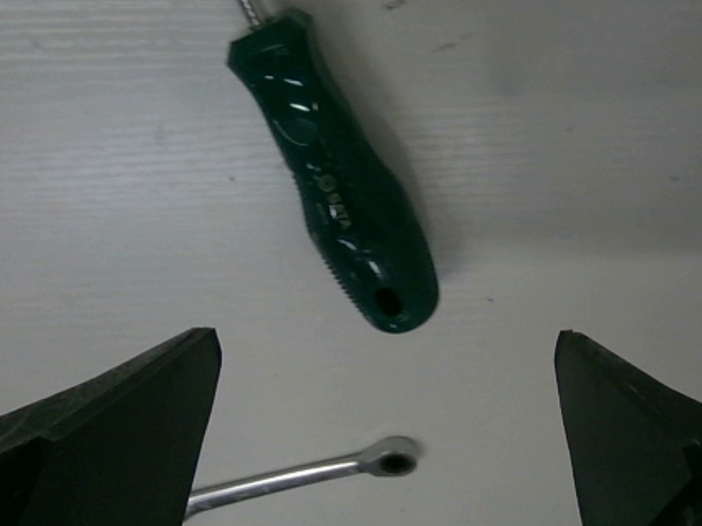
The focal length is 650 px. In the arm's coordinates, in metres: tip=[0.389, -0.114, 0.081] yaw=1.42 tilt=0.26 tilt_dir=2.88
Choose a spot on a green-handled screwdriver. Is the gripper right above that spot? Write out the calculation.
Green-handled screwdriver: pixel (336, 217)
Going straight down, the gripper lands at: (384, 251)
Offset right in the image ~ -0.012 m
Offset up in the image ~ 0.010 m
Image right, in the arm's axes = (cos(yaw), sin(yaw)) = (cos(1.42), sin(1.42)) = (0.150, 0.989)
Image up, in the arm's axes = (-sin(yaw), cos(yaw)) = (-0.989, 0.150)
Move = offset right * image right + offset up * image up = -0.012 * (0.150, 0.989) + 0.010 * (-0.989, 0.150) = (-0.012, -0.010) m
Goal = tip + move = (0.389, -0.114) + (-0.012, -0.010) = (0.377, -0.124) m
Distance to move = sqrt((-0.012)**2 + (-0.010)**2) = 0.016 m
Lined up (within 0.02 m)? 0.016 < 0.02, so yes
